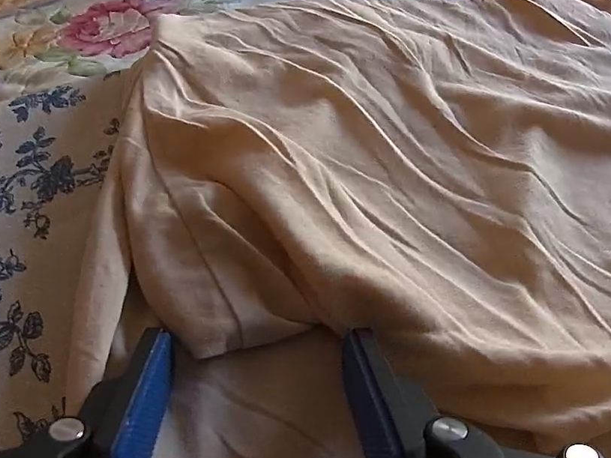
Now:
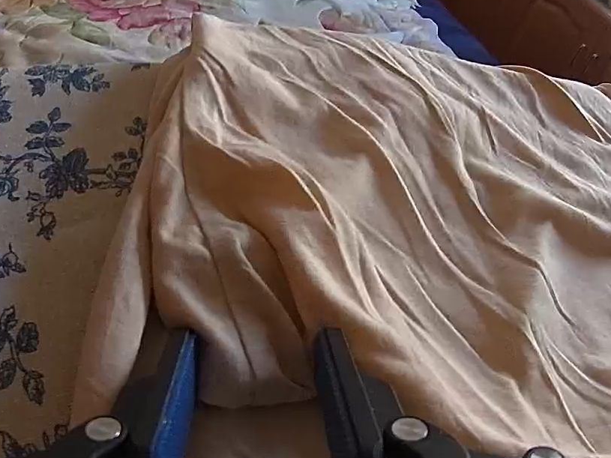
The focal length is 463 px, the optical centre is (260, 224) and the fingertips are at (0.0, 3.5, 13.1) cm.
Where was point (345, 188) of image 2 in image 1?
[309, 132]
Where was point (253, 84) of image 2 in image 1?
[208, 61]
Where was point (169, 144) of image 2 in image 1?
[131, 128]
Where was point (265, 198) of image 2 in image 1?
[225, 153]
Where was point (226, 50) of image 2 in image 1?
[181, 39]
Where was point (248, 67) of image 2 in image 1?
[203, 48]
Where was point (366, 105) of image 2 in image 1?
[324, 55]
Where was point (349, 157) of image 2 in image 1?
[310, 104]
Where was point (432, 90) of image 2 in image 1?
[391, 29]
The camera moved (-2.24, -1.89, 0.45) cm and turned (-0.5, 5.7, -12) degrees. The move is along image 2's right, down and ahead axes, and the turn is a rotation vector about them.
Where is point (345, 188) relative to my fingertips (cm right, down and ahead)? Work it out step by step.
In image 1: (309, 132)
Lens distortion: small
With the camera's turn undone = (309, 132) rotated by (0.5, -5.7, 12) degrees = (281, 136)
Parallax in x = 281 - 345 = -64 px
Pixels from centre = 281 - 260 = 21 px
Depth = (focal length × move right - pixels from centre × move ahead) / parallax = (463 × (-2.24) - 21 × 0.45) / (-64) = (-1037.12 - 9.45) / (-64) = -1046.57 / (-64) = 16.4 cm
Right of the camera = (x - centre x) × depth / focal length = (345 - 260) × 16.4 / 463 = 3.0 cm
Down from the camera = (y - centre y) × depth / focal length = (188 - 224) × 16.4 / 463 = -1.3 cm
Offset = (right, down, depth) - fingertips = (3.0, -1.3, 16.4) - (0.0, 3.5, 13.1) = (3.0, -4.8, 3.3) cm
Between the fingers? no
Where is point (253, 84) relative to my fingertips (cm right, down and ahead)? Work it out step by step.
In image 1: (208, 61)
Lens distortion: small
With the camera's turn undone = (208, 61) rotated by (0.5, -5.7, 12) degrees = (197, 42)
Parallax in x = 197 - 253 = -56 px
Pixels from centre = 197 - 260 = -63 px
Depth = (focal length × move right - pixels from centre × move ahead) / parallax = (463 × (-2.24) - (-63) × 0.45) / (-56) = (-1037.12 - (-28.35)) / (-56) = -1008.77 / (-56) = 18.0 cm
Right of the camera ≈ -0.3 cm
Down from the camera ≈ -5.6 cm
Offset = (right, down, depth) - fingertips = (-0.3, -5.6, 18.0) - (0.0, 3.5, 13.1) = (-0.3, -9.1, 4.9) cm
Between the fingers? no
